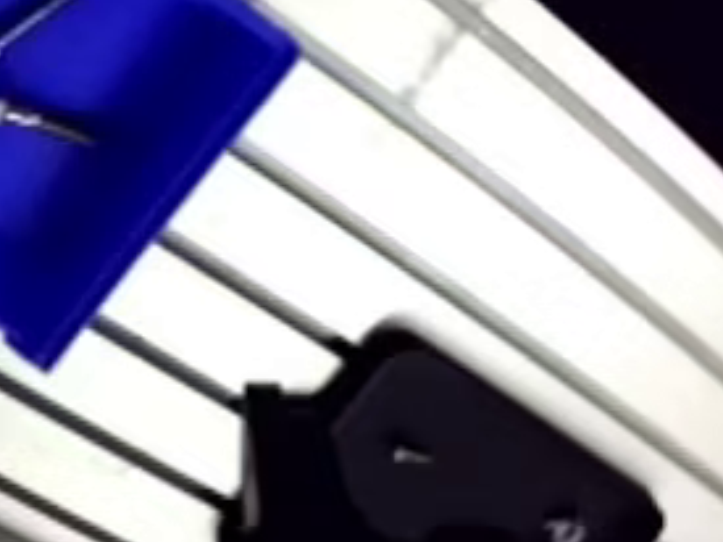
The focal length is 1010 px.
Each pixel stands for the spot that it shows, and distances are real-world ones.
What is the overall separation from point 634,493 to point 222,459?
0.719ft

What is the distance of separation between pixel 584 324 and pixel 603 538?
0.432ft

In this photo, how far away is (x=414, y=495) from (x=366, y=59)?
0.709ft

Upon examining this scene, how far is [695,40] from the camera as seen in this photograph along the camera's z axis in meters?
1.388

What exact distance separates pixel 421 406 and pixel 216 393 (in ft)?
0.315

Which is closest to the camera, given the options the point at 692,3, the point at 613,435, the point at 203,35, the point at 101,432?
the point at 203,35

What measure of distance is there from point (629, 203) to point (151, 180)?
22.0 cm

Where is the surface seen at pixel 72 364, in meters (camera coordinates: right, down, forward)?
(-0.128, 0.042, 0.435)

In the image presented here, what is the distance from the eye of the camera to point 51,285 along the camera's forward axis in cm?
38.7

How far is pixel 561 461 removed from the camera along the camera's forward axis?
0.502m

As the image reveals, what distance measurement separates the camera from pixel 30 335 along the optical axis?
372 mm

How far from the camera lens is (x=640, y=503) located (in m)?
0.521

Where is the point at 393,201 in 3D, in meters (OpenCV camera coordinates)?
(0.014, -0.030, 0.432)

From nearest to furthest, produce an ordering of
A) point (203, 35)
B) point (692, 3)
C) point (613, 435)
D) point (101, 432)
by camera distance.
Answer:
point (203, 35), point (101, 432), point (613, 435), point (692, 3)

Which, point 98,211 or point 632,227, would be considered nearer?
point 98,211

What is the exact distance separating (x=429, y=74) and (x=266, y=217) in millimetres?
91

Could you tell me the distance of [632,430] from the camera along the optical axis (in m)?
0.509

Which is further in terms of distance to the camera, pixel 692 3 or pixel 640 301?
pixel 692 3

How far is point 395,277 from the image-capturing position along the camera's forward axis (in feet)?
1.465

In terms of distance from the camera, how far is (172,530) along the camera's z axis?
0.480m

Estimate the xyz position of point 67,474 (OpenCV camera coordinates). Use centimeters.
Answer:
(-13.8, 9.7, 45.6)

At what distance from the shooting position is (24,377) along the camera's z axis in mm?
432

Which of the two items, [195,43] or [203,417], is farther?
[203,417]
